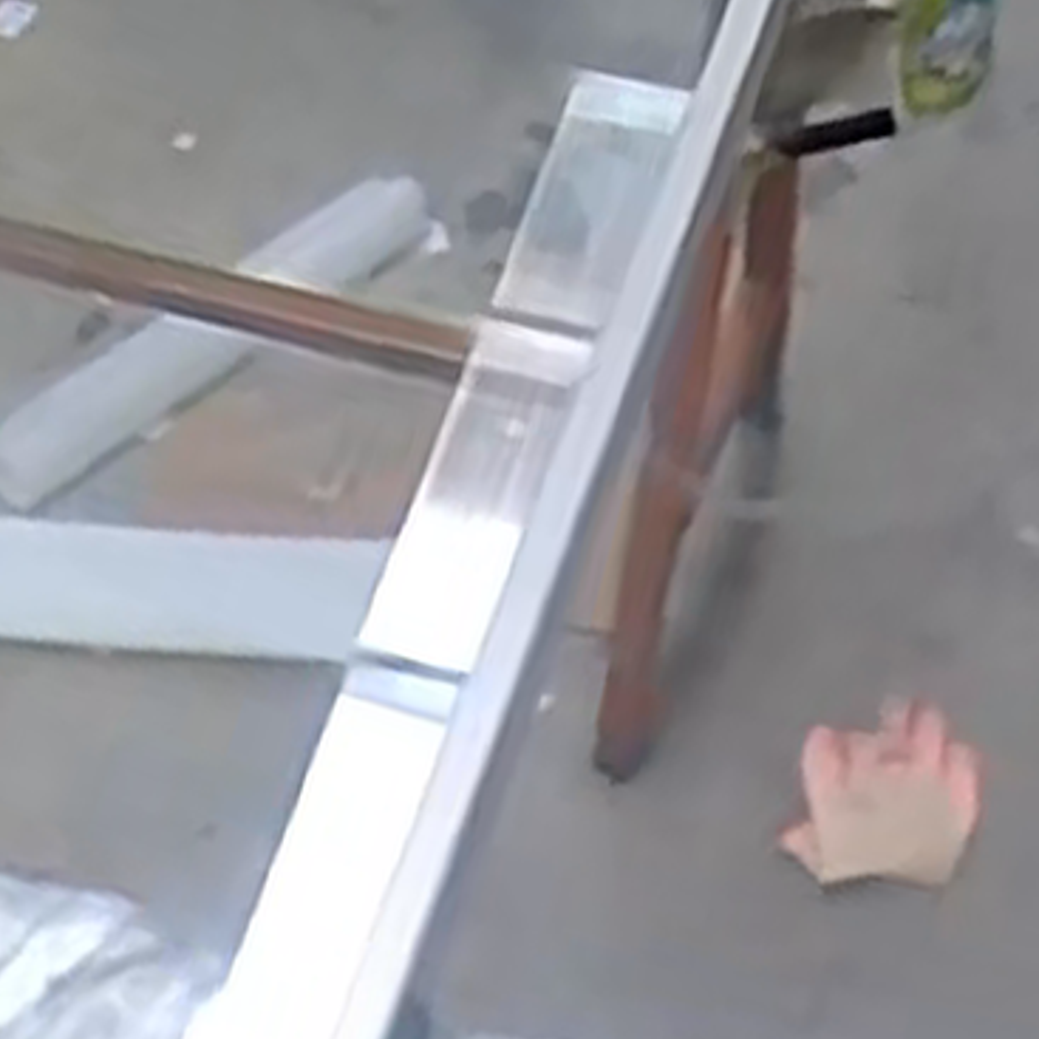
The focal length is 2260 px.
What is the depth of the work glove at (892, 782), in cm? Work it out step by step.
Opposite edges: (782, 830), (976, 830)
Real size ≈ 13.1 cm
Size in the image = 976 - 782 = 194 px
Depth = focal length * real size / size in the image = 2260 * 13.1 / 194 = 152.6 cm
